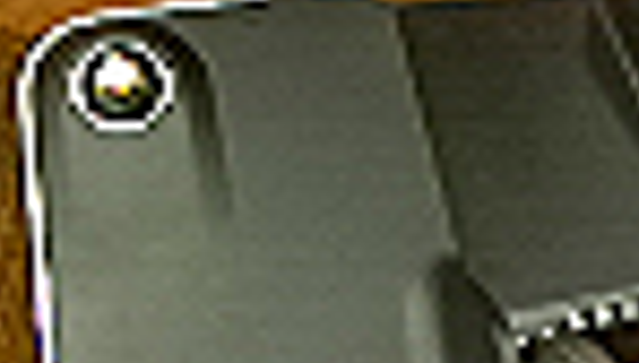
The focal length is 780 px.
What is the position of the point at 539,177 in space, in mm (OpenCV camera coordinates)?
(145, -3, 505)

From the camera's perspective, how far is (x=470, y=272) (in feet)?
1.545

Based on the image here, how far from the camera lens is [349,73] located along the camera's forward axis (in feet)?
1.549

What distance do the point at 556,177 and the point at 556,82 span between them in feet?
0.238

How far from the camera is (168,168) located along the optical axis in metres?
0.442

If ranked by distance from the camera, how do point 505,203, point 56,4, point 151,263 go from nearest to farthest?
point 151,263 → point 505,203 → point 56,4

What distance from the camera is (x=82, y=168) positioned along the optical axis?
43.8cm

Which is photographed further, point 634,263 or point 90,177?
point 634,263

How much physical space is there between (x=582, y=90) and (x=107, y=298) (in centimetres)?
34.0

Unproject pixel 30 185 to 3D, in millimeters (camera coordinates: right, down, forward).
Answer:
(-151, 2, 431)

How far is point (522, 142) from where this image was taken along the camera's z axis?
512 mm

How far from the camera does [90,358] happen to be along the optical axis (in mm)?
416

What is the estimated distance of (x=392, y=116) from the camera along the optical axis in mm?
468

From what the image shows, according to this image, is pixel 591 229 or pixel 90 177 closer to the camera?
pixel 90 177

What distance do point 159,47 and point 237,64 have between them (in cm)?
4.4

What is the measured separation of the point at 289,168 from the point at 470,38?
6.74 inches

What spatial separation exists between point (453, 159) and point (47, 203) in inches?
9.44

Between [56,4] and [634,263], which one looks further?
[56,4]

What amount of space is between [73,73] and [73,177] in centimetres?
5.9

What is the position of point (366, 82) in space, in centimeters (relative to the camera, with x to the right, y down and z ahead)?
(2.9, -6.0, 47.2)

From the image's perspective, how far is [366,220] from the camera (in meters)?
0.444

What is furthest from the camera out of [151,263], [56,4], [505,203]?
[56,4]

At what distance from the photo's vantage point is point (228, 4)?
0.473 m
